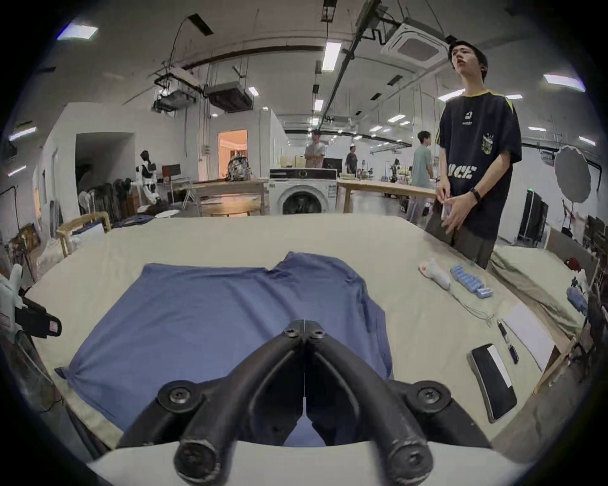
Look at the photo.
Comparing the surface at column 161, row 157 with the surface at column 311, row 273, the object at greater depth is the surface at column 161, row 157.
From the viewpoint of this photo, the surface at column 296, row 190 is 1.49 meters away.
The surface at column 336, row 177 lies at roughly 1.45 meters from the camera.
